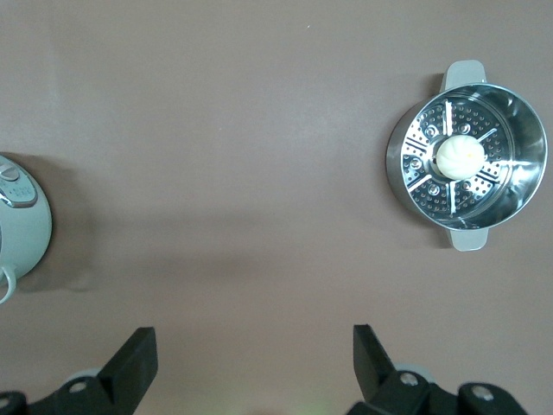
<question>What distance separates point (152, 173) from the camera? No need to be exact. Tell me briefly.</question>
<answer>About 61 centimeters.</answer>
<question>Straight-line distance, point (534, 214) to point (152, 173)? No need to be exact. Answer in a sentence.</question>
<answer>That's roughly 71 centimeters.</answer>
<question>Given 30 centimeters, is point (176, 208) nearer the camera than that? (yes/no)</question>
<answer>no</answer>
